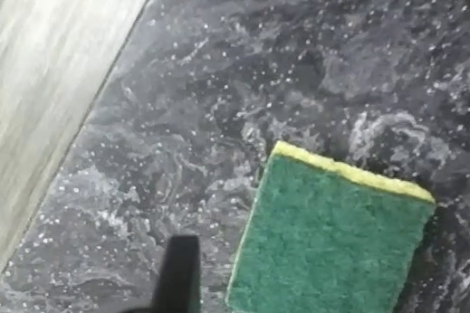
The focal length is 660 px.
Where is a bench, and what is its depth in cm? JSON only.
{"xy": [307, 33], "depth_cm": 26.4}
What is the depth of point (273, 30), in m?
0.265
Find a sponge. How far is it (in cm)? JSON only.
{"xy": [329, 250], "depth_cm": 28.4}
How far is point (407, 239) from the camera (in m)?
0.276
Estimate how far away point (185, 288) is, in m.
0.128
